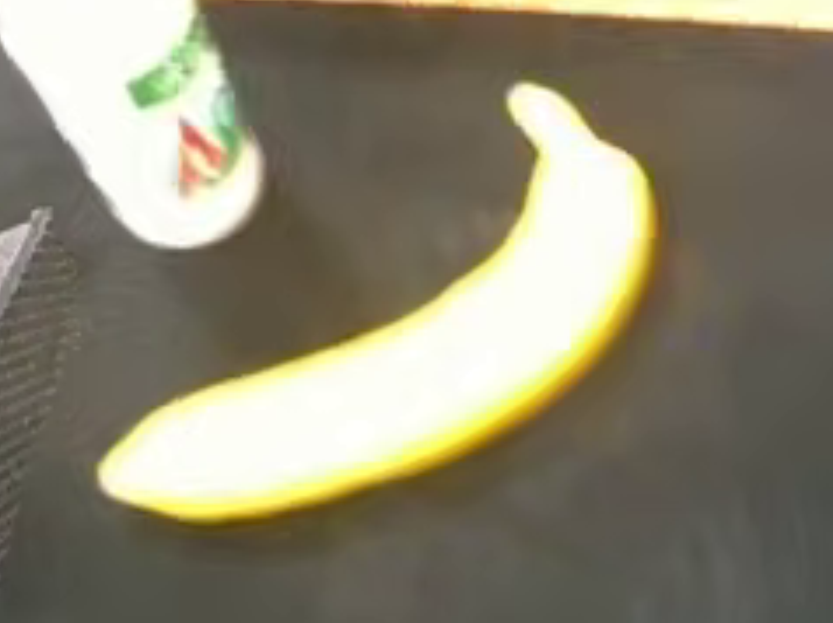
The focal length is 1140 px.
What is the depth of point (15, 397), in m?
0.113
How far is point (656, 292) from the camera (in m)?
0.343
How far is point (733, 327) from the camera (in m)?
0.334
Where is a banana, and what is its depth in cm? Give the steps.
Pixel: (404, 362)
Edge pixels: (223, 521), (631, 158)
Size in pixels = √((631 - 223)² + (521 - 158)²) = 546 px
Actual size ≈ 16.1 cm
Distance = focal length × actual size / size in pixels = 1140 × 16.1 / 546 = 33.6 cm
